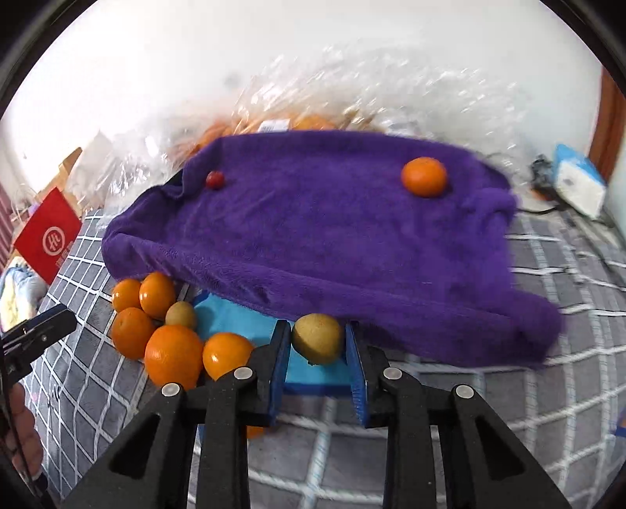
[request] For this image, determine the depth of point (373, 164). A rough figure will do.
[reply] I'd say 24 centimeters.
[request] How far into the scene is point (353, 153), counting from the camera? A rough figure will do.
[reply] Its depth is about 25 centimeters.
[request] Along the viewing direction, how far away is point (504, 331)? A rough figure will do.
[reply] The camera is 9 centimeters from point (504, 331).
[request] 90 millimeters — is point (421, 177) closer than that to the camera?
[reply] no
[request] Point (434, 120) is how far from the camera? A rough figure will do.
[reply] Point (434, 120) sits about 24 centimeters away.
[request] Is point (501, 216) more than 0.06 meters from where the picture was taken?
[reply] yes
